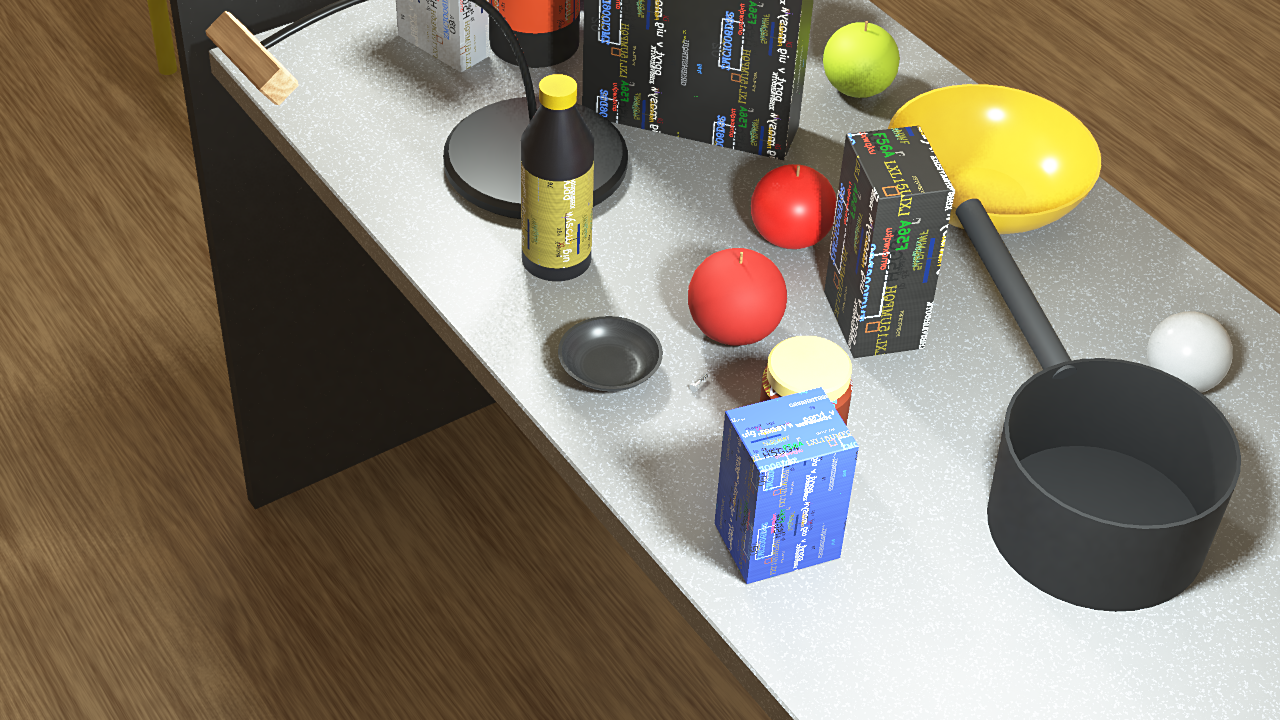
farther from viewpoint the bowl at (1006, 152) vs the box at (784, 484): the bowl
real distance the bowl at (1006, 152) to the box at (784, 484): 56 centimeters
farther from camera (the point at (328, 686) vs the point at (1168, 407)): the point at (328, 686)
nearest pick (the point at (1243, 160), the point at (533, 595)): the point at (533, 595)
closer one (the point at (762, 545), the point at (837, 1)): the point at (762, 545)
